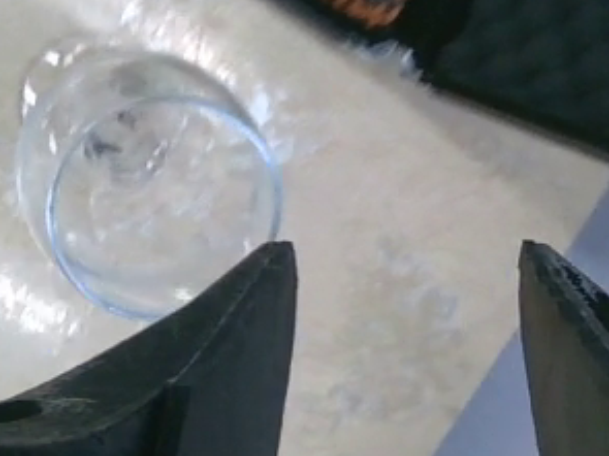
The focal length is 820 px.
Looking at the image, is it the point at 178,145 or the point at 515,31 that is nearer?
the point at 515,31

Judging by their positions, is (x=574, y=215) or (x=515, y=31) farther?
(x=574, y=215)

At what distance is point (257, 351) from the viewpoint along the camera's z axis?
114mm

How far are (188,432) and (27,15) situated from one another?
341 millimetres

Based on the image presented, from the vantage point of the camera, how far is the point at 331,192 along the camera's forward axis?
0.452 m

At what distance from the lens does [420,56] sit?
15.68 inches

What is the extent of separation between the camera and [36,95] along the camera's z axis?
39.2cm

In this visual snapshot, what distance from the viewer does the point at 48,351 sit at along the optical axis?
0.428 meters

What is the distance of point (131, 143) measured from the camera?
0.410 m

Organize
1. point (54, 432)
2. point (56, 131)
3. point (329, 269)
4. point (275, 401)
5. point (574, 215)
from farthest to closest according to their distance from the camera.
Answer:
point (574, 215) > point (329, 269) > point (56, 131) > point (275, 401) > point (54, 432)

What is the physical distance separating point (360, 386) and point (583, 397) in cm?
40.6

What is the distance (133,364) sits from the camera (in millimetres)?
93

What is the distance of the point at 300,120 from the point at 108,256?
11.9 cm

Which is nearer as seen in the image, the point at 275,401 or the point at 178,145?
the point at 275,401

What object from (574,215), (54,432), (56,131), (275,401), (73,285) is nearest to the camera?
(54,432)

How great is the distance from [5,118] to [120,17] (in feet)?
0.231

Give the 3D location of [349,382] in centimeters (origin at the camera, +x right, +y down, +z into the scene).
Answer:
(2.8, 9.1, 49.0)

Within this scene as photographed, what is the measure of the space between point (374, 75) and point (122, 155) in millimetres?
139

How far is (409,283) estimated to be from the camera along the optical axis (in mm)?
484

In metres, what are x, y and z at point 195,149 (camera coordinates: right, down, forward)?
(-0.055, -0.040, 0.423)

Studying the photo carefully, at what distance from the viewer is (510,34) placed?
372mm

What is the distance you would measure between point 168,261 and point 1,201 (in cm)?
8.5

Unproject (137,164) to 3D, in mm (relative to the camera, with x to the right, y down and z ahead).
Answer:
(-82, -32, 415)
